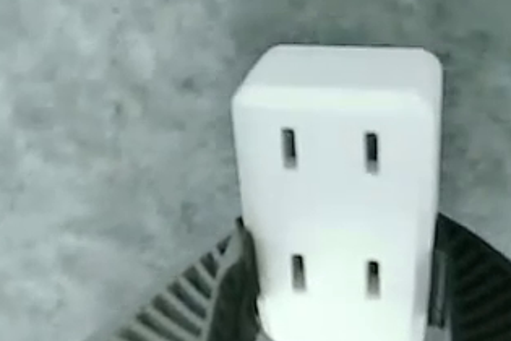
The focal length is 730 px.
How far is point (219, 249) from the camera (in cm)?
11.4
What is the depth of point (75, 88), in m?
0.131
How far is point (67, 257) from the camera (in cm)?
15.1
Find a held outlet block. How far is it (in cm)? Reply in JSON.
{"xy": [338, 124], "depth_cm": 10.3}
